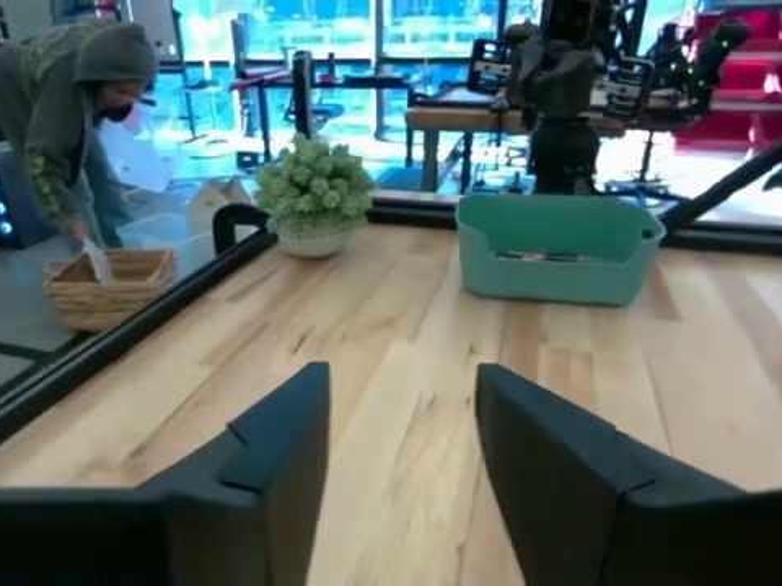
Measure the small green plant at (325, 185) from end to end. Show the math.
True size: about 13.7 cm
Edge pixels: (257, 181), (373, 189)
Size in the image = sqrt((373 - 257)^2 + (189 - 181)^2) = 116 px
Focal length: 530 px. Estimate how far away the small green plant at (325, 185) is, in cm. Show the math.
Distance from the camera = focal length * true size / size in the image = 530 * 13.7 / 116 = 62.6 cm
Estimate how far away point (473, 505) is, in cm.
31.5
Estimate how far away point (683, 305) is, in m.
0.54
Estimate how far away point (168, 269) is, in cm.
223.2
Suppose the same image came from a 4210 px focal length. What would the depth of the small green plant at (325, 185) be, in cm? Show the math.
Distance from the camera = focal length * true size / size in the image = 4210 * 13.7 / 116 = 497.2 cm
